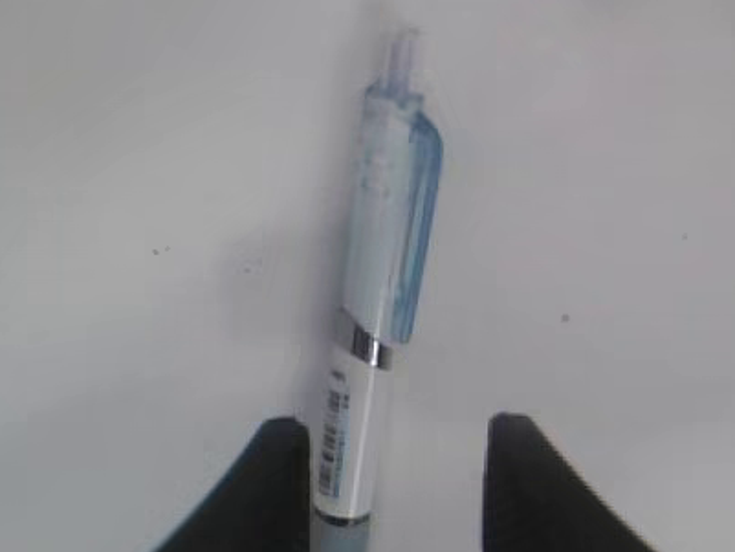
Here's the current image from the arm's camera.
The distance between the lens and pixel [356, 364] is 170 mm.
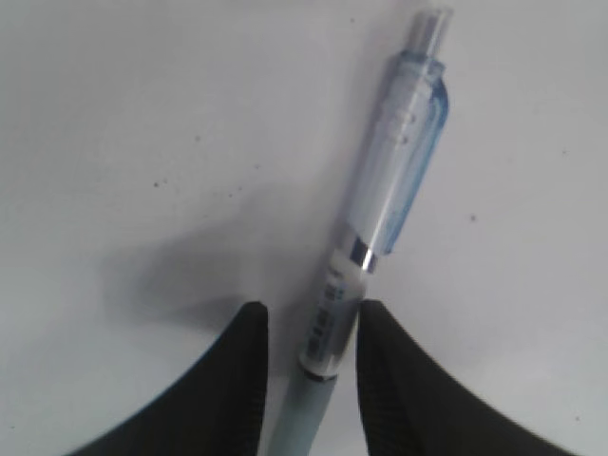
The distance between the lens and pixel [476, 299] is 129 mm.
